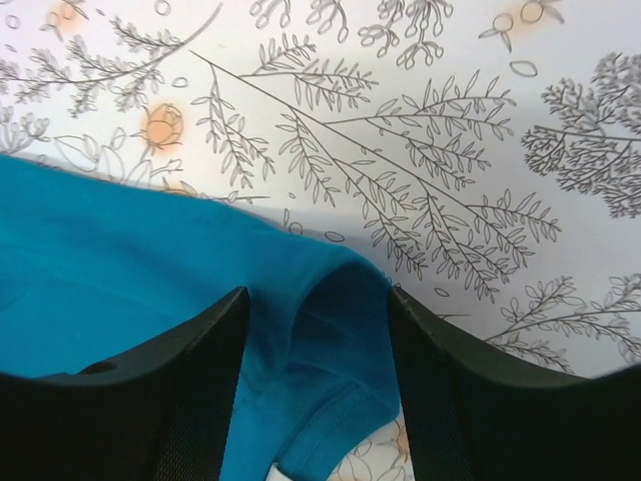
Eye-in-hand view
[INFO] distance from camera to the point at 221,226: 6.7 inches.
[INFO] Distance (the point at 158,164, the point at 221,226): 1.6 inches.
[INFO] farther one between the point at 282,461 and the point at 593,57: The point at 282,461.
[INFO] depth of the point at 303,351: 6.5 inches.
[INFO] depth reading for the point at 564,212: 5.4 inches.
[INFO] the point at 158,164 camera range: 6.9 inches.
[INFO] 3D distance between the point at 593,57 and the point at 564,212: 2.0 inches.
